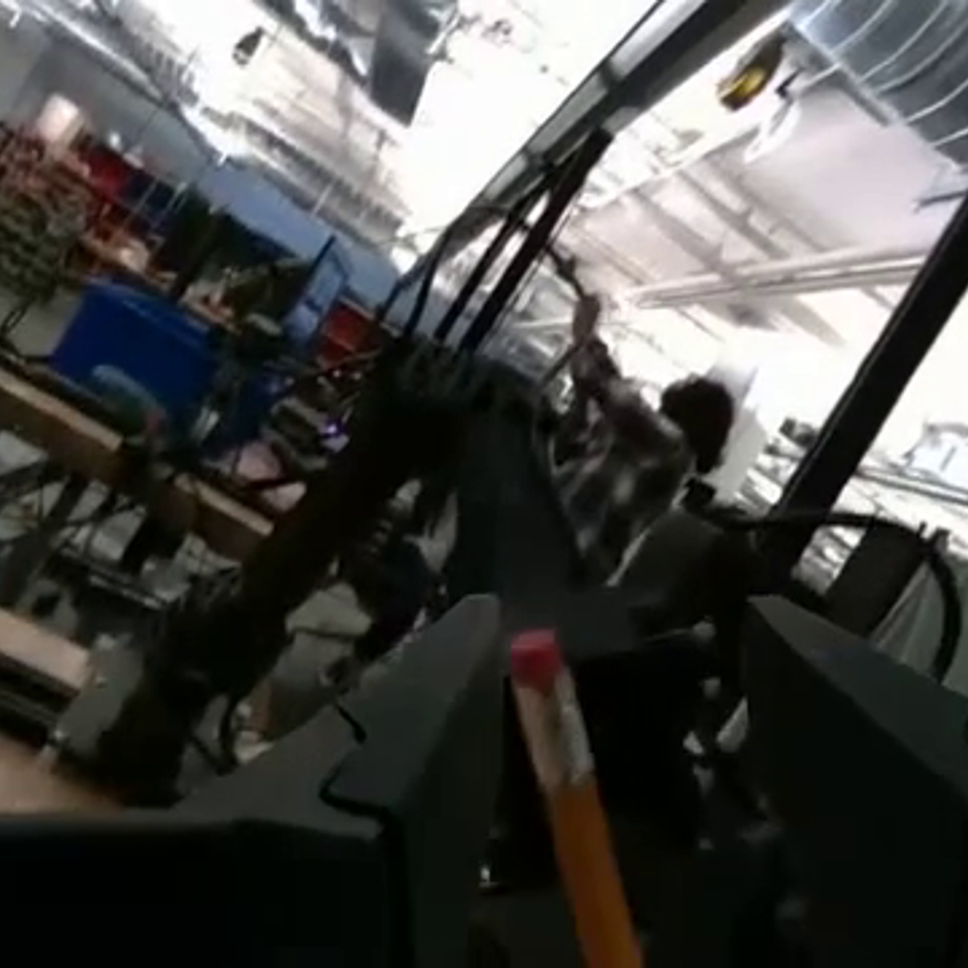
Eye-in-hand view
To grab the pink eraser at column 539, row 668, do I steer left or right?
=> For the pink eraser at column 539, row 668, it's left.
